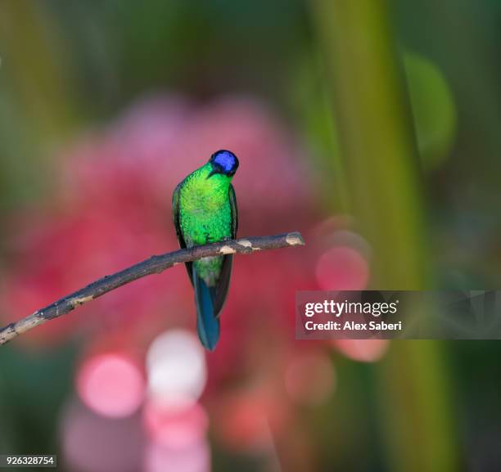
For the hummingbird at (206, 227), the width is 0.03 m.
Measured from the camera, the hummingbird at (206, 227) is 0.50 m away.
